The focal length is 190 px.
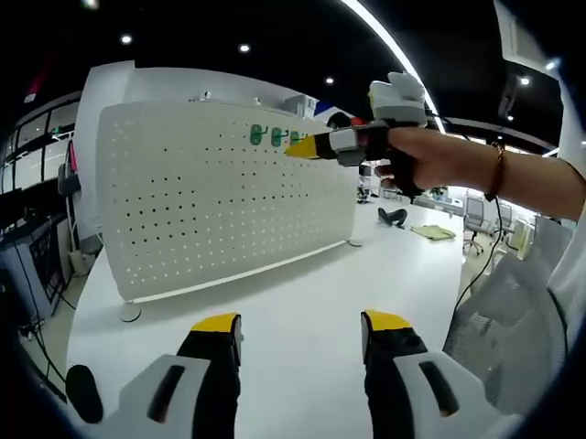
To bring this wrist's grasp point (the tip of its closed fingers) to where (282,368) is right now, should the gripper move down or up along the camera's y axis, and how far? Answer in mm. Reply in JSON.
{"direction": "down", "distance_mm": 144}

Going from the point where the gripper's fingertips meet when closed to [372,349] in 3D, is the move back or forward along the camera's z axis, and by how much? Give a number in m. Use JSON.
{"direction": "back", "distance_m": 0.055}

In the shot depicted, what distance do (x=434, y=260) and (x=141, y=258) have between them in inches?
31.87

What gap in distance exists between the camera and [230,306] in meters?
0.32

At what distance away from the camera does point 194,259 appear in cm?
34.3

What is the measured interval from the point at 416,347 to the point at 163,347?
31.9 cm

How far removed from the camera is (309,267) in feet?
1.63

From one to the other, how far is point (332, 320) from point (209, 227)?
11.38 inches

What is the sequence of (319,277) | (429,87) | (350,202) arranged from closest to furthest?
(319,277) → (350,202) → (429,87)

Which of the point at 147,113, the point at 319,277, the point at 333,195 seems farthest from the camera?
the point at 333,195

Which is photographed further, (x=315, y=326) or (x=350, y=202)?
(x=350, y=202)

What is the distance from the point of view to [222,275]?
0.40 meters

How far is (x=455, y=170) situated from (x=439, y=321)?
0.30 m

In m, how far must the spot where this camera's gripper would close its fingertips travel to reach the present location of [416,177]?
0.19

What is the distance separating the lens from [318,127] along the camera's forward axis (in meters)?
0.47

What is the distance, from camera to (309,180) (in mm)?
496

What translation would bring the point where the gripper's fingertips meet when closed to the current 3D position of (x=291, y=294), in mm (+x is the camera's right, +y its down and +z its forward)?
(-10, 95, 254)

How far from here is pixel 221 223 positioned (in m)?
0.37

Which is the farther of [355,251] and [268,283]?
[355,251]

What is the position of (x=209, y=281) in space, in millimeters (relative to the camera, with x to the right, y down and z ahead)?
(-191, 124, 375)

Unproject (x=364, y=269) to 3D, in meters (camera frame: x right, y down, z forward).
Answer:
(0.182, 0.123, 0.494)

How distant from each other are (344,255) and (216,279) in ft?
1.23

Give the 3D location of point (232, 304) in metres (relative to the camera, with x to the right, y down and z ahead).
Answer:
(-0.124, 0.152, 0.331)

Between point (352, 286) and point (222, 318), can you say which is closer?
point (222, 318)

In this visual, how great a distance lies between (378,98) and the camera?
0.579ft

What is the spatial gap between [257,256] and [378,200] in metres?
1.72

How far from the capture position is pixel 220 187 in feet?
1.14
